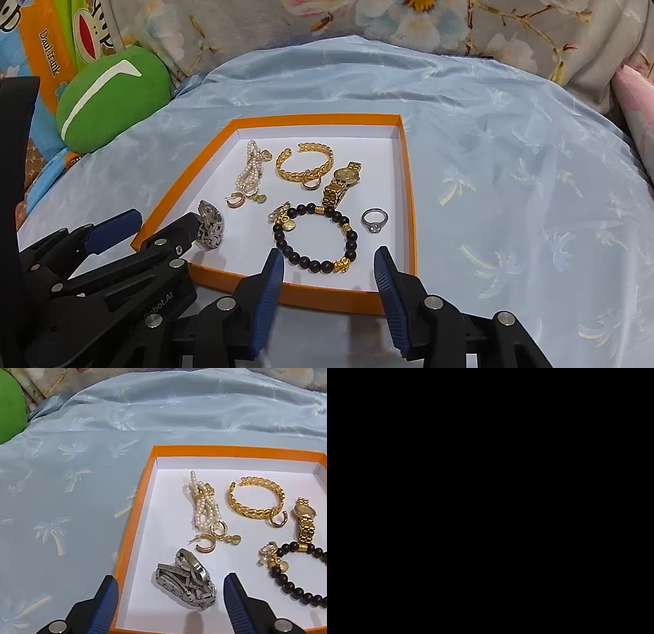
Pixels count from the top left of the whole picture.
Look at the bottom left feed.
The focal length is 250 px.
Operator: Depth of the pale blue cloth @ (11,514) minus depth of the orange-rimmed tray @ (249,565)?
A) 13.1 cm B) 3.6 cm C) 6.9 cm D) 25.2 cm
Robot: C
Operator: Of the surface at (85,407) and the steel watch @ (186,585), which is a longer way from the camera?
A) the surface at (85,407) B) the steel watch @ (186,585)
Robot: A
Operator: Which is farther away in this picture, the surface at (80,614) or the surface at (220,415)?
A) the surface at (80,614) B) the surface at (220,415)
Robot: B
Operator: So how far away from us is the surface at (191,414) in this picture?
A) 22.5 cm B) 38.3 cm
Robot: B
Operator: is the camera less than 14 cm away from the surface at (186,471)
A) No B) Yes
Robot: A
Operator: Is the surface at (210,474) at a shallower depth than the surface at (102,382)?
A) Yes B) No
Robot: A
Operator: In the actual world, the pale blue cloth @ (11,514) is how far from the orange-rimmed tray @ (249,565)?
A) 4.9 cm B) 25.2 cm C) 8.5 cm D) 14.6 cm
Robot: B
